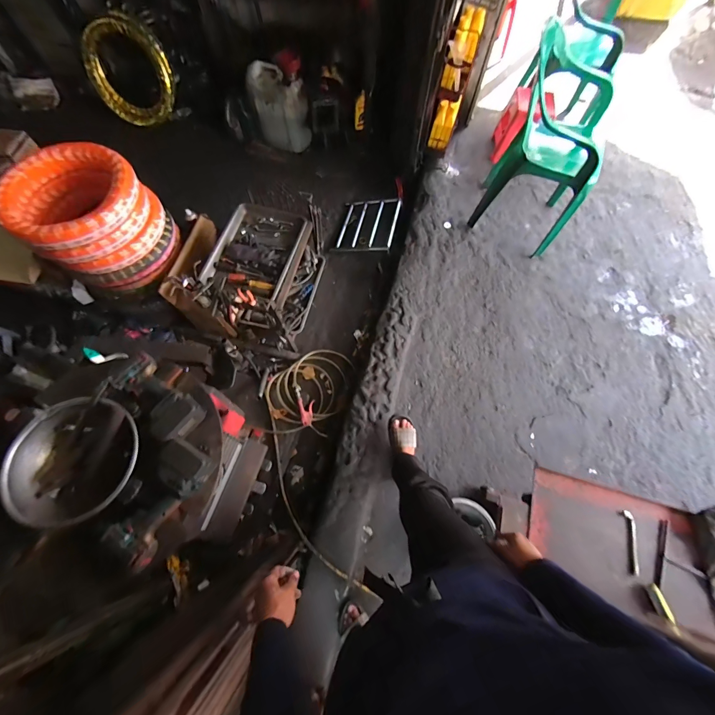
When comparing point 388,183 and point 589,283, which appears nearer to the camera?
point 589,283

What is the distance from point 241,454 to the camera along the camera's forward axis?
117.9cm

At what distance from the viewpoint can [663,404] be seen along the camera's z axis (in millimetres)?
1484

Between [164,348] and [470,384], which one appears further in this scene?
[470,384]

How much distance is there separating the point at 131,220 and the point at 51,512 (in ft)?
3.402

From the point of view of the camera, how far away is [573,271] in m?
1.748

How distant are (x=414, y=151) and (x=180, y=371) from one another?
1805mm

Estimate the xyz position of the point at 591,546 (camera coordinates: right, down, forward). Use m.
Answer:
(0.630, 0.511, 0.876)

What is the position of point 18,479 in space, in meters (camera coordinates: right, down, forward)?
(-0.723, 0.261, 0.677)

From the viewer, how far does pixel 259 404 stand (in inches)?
60.89

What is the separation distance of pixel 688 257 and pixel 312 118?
2309 millimetres

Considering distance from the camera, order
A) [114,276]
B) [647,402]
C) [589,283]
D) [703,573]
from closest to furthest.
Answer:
[703,573] < [114,276] < [647,402] < [589,283]

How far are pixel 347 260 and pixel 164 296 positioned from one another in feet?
3.231

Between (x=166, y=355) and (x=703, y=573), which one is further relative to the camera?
(x=166, y=355)

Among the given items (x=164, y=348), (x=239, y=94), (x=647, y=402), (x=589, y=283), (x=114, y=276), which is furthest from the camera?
(x=239, y=94)

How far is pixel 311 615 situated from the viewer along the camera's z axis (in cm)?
111.7

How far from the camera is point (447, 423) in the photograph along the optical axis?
4.674 feet

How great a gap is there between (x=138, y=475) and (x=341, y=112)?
2.318 m

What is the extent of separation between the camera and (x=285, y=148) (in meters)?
2.192

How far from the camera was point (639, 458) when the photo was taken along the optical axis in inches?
54.86

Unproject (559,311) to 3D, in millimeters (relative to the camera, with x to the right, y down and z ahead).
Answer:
(1022, -231, 1638)

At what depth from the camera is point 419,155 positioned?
6.189 feet

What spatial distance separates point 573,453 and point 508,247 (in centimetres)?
111.7
